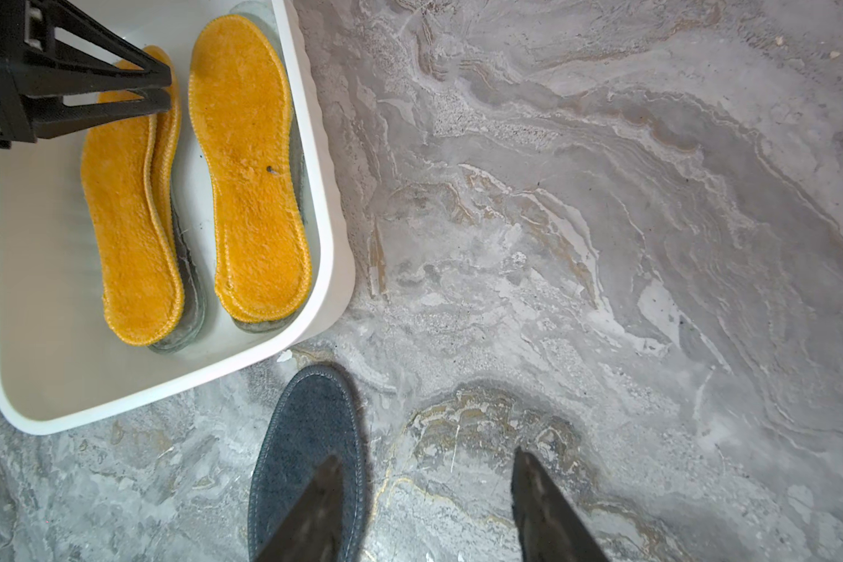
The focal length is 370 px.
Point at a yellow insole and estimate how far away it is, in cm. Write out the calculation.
Pixel: (238, 78)
Endpoints: (227, 15), (271, 320)
Apparent size = sqrt((271 - 227)^2 + (320 - 15)^2) = 308 px
True size ≈ 22.6 cm
Distance from the camera = focal length * true size / apparent size = 370 * 22.6 / 308 = 27.1 cm
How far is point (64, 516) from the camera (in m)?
0.29
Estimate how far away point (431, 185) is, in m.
0.27
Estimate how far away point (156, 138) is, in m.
0.30
